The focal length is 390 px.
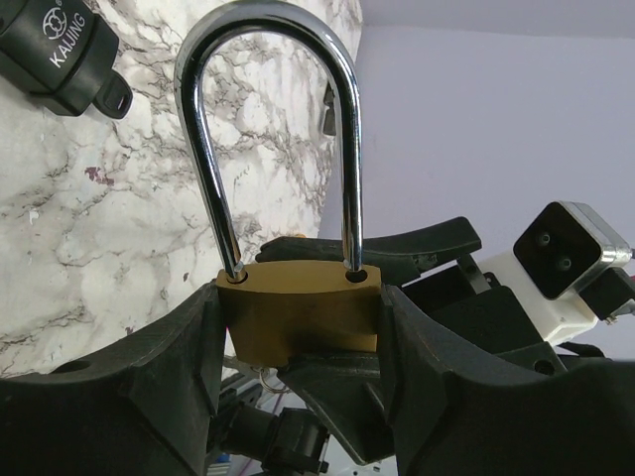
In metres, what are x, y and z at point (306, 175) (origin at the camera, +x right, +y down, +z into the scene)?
(-0.026, -0.117, 0.674)

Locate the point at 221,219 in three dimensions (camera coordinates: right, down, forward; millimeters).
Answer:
(-30, -7, 116)

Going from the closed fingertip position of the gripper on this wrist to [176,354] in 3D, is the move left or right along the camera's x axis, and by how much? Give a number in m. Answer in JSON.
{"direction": "left", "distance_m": 0.026}

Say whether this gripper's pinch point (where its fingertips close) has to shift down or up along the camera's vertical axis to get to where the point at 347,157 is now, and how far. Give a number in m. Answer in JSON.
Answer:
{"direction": "up", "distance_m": 0.041}

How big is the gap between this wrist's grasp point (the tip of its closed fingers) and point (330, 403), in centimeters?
4.8

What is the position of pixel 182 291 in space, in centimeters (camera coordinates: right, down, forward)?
(-13.6, 4.7, 38.0)

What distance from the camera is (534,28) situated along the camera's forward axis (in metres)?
0.761

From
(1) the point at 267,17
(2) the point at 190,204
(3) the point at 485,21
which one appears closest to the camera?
(1) the point at 267,17

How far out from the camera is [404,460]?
0.311ft

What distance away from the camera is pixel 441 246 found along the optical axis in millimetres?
209

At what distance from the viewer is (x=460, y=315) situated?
0.195 meters

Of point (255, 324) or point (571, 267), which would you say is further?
point (571, 267)

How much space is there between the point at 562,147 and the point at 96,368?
2.877 feet

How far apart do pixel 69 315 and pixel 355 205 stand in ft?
0.783

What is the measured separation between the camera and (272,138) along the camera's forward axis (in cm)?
51.2

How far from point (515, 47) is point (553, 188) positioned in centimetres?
30.4

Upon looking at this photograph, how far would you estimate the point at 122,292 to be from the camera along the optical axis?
30.2cm

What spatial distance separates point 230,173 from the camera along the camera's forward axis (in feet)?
1.398

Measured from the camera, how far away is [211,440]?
502 mm

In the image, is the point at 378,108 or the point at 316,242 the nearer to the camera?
the point at 316,242

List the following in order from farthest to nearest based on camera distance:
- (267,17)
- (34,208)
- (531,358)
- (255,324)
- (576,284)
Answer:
(34,208)
(576,284)
(531,358)
(255,324)
(267,17)

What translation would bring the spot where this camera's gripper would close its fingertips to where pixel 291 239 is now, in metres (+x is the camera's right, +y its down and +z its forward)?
(-0.007, -0.020, 0.030)

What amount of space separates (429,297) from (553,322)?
2.53 inches

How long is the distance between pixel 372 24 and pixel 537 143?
438mm

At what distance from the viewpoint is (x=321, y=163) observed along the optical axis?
29.38 inches

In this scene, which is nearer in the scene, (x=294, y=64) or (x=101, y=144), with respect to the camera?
(x=101, y=144)

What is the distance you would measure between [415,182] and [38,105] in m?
0.699
